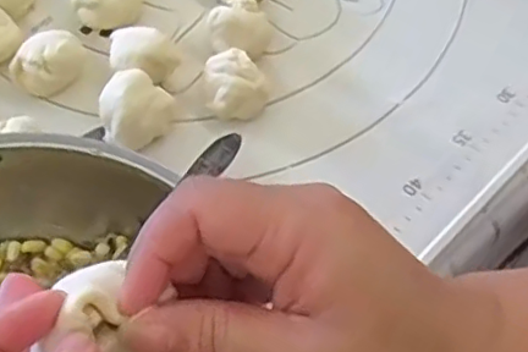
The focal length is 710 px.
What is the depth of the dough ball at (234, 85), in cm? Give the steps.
Endpoints: (234, 47), (234, 120)
Actual size: about 4.8 cm
Size in pixels = 120 - 47 = 73 px
Depth = focal length * actual size / size in pixels = 710 * 4.8 / 73 = 46.7 cm
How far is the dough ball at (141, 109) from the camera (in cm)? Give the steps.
Endpoints: (137, 68), (137, 151)
Actual size: about 5.3 cm
Size in pixels = 151 - 68 = 83 px
Depth = focal length * actual size / size in pixels = 710 * 5.3 / 83 = 45.3 cm
